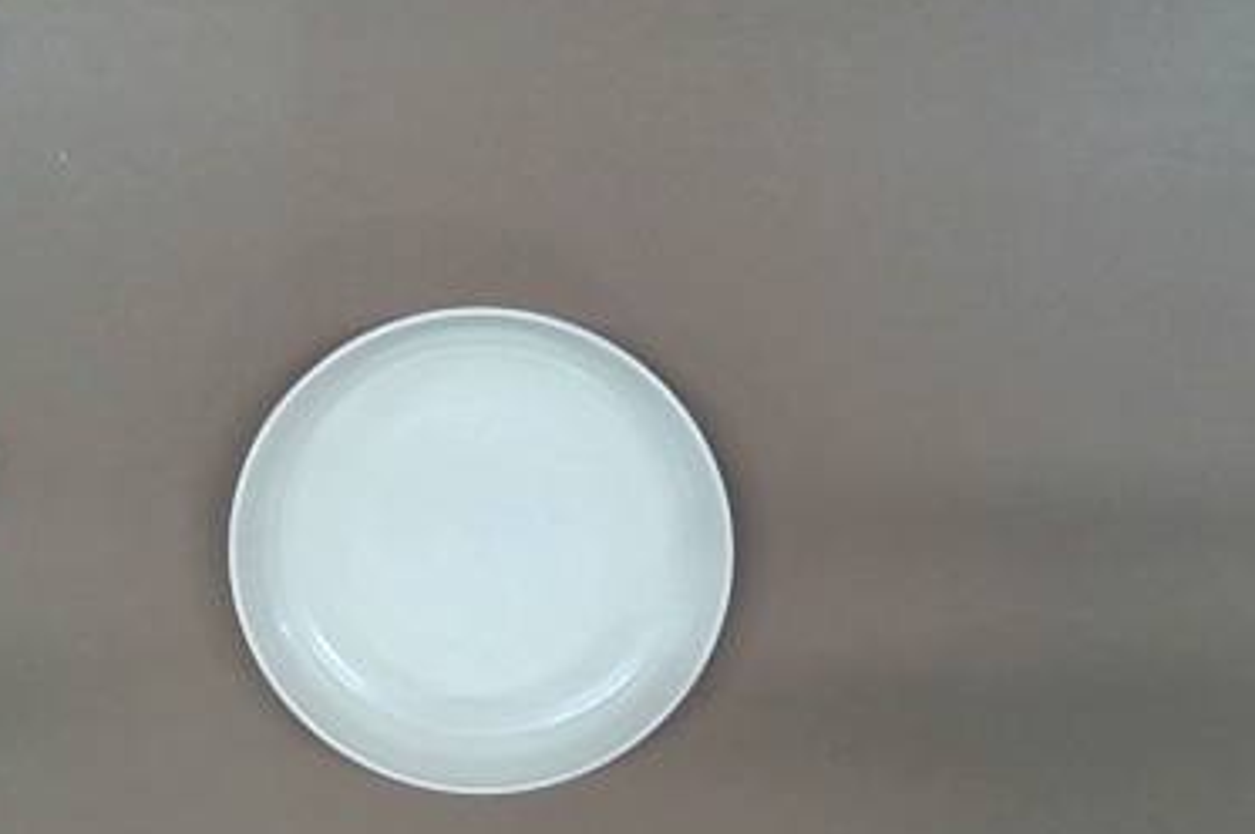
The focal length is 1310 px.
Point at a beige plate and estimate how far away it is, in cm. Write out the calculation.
Pixel: (486, 546)
Endpoints: (230, 551), (735, 551)
Size in pixels = 735 - 230 = 505 px
True size ≈ 19.9 cm
Distance from the camera = focal length * true size / size in pixels = 1310 * 19.9 / 505 = 51.6 cm
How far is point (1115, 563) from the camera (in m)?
0.533
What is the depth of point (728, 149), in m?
0.499
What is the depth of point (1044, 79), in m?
0.491
